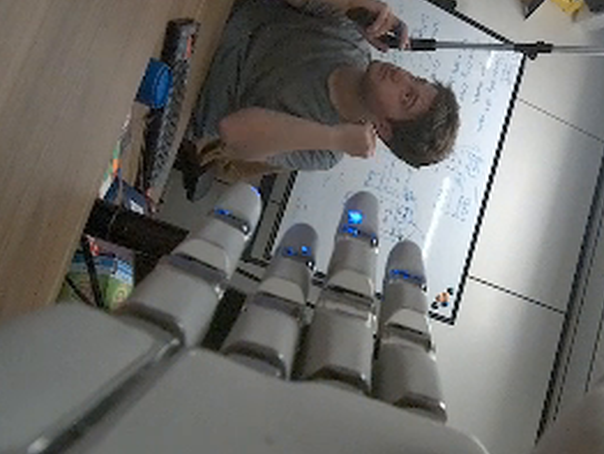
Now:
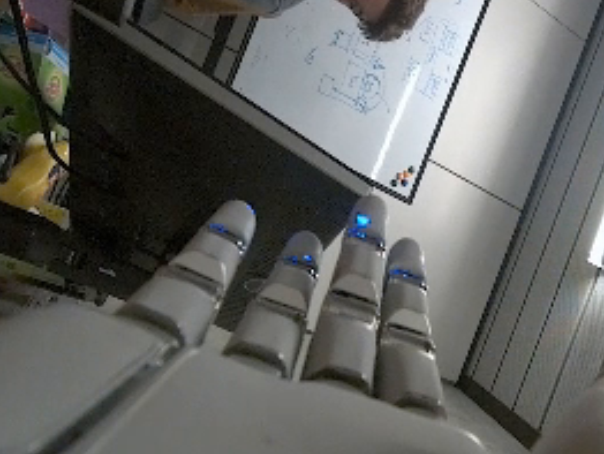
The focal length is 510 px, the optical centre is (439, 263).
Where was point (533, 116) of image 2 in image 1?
[564, 220]
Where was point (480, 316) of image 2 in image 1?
[536, 428]
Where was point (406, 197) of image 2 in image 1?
[448, 317]
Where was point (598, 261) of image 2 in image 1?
out of view
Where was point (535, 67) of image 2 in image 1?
[560, 174]
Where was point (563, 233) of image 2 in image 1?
out of view
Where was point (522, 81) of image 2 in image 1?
[549, 189]
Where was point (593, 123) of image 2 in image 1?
out of view
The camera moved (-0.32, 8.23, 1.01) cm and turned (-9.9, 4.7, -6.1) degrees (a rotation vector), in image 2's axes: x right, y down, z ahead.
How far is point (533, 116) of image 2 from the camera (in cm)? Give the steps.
In image 1: (564, 220)
Lens distortion: small, but non-square pixels can throw off triangulation
Depth ≈ 240.8 cm
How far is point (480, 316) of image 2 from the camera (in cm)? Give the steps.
In image 1: (536, 428)
Lens distortion: small, but non-square pixels can throw off triangulation
Depth ≈ 247.1 cm
